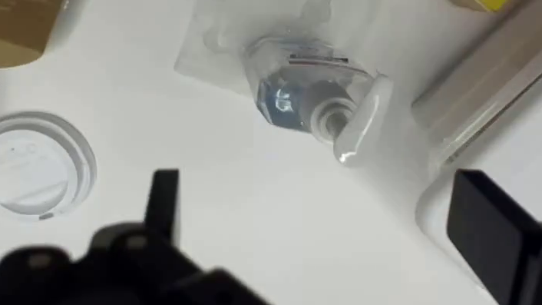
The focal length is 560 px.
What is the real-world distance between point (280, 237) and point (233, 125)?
0.104m

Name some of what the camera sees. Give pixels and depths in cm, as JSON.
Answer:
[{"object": "dispenser", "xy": [285, 91], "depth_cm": 30.0}, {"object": "white lid", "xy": [31, 167], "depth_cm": 39.9}]

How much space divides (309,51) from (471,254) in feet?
0.727

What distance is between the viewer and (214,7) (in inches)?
15.25

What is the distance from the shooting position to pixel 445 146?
0.329 metres

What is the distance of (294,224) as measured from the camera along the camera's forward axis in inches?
18.05

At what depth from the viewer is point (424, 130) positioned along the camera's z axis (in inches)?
14.78

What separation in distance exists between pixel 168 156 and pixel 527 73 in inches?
9.62

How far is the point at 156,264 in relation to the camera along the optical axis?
0.109 meters

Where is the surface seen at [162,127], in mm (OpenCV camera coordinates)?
(-82, -19, 415)

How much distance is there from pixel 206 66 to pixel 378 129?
6.87 inches

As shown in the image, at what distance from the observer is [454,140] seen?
32.6cm

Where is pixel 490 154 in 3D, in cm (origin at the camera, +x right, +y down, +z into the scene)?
(11.6, 0.1, 31.7)

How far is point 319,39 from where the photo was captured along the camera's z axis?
40.4 cm

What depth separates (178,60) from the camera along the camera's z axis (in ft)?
1.306

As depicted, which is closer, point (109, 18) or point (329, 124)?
point (329, 124)

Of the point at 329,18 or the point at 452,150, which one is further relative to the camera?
the point at 329,18

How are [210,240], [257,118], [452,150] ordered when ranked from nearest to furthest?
[452,150] → [257,118] → [210,240]
